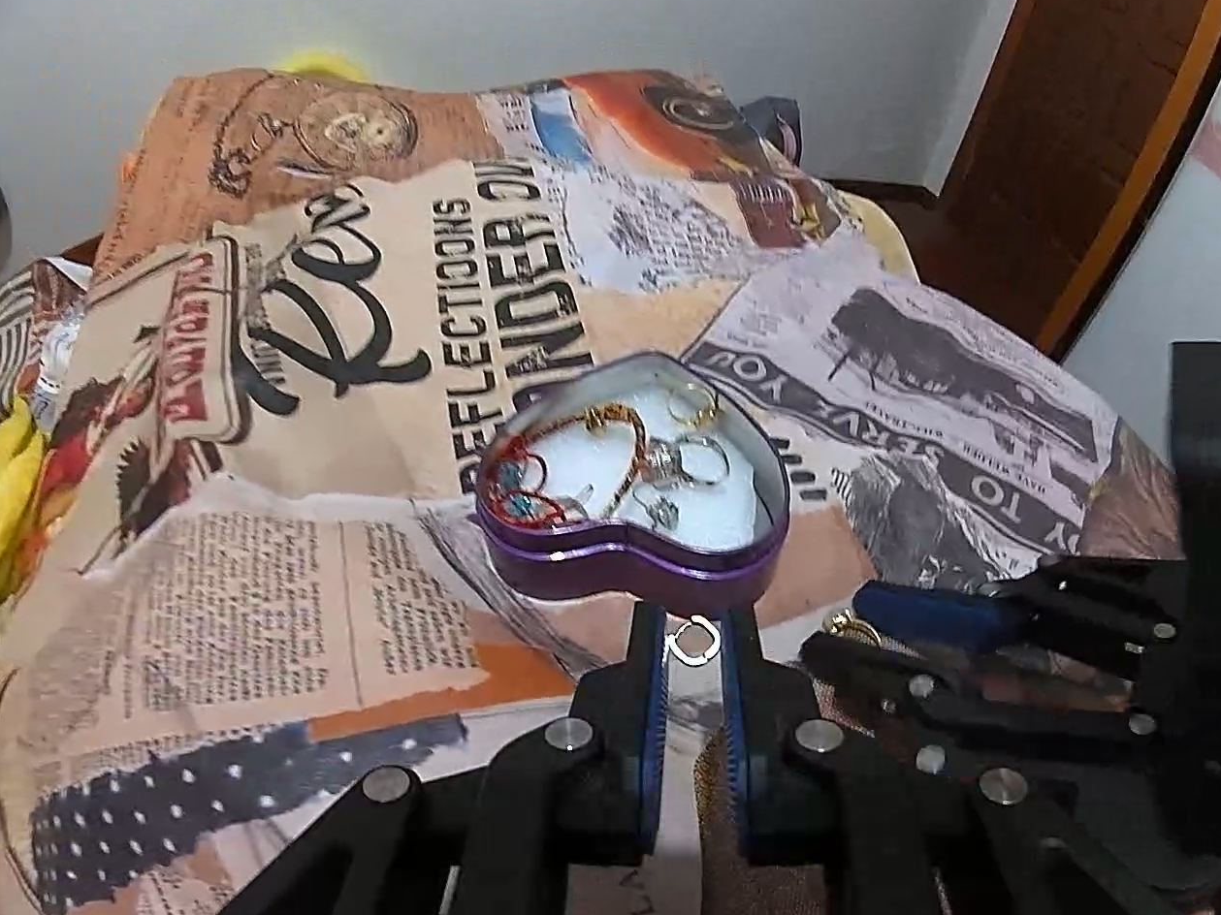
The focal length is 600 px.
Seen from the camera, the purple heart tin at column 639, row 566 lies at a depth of 17.7 centimeters.
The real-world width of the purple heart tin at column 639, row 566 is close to 10.2 centimeters.
